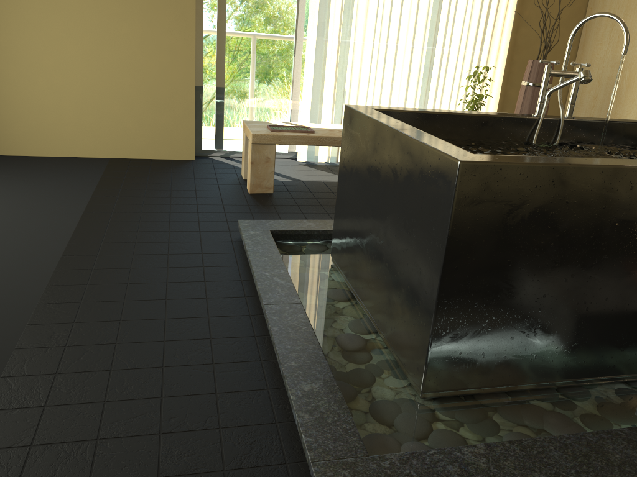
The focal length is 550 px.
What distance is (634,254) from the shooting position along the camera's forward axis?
164cm

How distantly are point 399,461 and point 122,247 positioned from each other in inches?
70.1

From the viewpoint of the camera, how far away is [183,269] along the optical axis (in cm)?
243

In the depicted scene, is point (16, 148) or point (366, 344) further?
point (16, 148)

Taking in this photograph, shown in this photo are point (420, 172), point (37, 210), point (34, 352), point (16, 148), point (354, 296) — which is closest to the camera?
point (420, 172)

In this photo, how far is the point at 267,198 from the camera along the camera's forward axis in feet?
11.7

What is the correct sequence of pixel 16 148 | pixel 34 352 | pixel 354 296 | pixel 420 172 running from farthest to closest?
1. pixel 16 148
2. pixel 354 296
3. pixel 34 352
4. pixel 420 172

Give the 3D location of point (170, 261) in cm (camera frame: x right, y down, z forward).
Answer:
(-67, 14, 250)

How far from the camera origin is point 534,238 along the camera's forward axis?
60.4 inches

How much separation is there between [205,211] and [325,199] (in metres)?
0.84

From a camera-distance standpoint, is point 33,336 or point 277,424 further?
point 33,336

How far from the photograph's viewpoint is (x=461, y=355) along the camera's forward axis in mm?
1618

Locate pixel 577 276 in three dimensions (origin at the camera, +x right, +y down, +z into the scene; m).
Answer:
(0.76, 0.13, 1.62)

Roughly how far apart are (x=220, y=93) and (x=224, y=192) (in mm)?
1213

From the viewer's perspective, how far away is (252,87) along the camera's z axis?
4.49 m

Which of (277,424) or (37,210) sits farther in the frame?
(37,210)

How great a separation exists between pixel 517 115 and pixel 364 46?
218cm

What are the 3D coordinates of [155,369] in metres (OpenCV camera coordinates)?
(-0.51, 0.44, 1.72)

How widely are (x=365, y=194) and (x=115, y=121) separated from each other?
2.77 m

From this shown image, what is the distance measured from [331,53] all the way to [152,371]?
3.26 metres

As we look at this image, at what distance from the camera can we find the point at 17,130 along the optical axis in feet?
13.3

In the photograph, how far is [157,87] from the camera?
416cm

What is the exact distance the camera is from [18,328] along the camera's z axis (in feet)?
6.18
